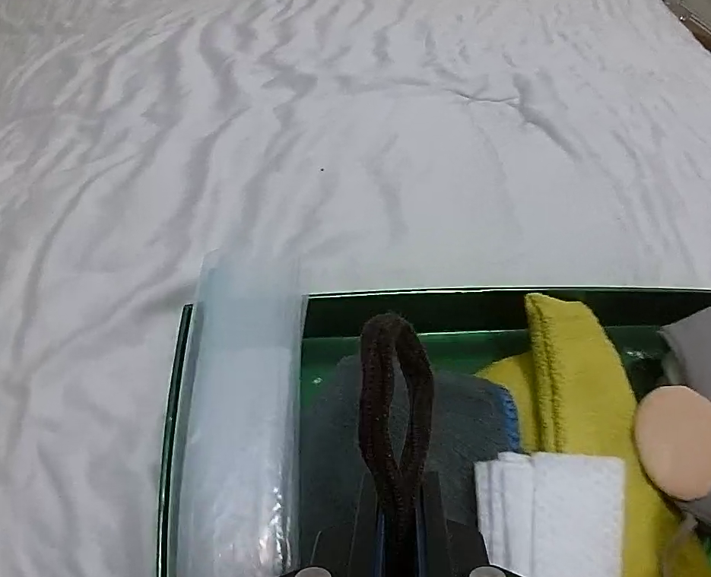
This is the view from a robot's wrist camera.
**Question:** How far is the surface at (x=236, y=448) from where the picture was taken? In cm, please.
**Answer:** 13.1cm

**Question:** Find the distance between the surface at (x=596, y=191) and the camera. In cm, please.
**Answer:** 24.3cm

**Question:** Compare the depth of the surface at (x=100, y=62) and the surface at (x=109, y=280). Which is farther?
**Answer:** The surface at (x=100, y=62)

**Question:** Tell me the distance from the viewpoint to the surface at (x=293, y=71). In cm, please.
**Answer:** 32.3cm

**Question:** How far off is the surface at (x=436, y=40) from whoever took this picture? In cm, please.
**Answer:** 35.9cm

